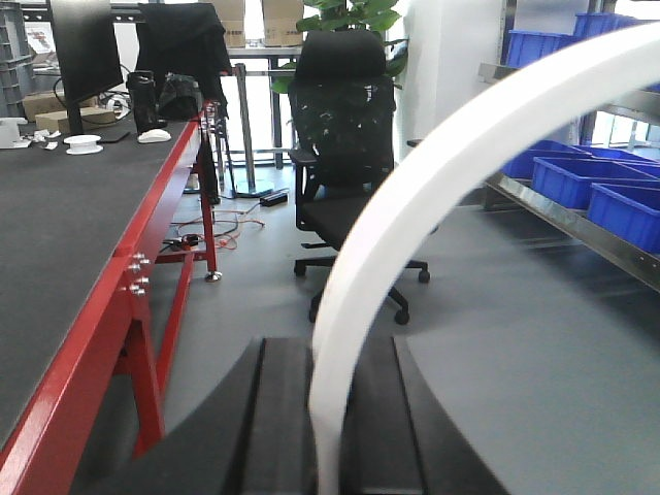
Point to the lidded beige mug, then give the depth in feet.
Lidded beige mug not found.

Find a white curved PVC pipe and give the pixel.
(433, 165)

Seen from the camera, which is farther off, the point at (633, 246) or the point at (418, 292)?
The point at (418, 292).

For this image, determine the depth of the point at (486, 322).
Around 6.6 feet.

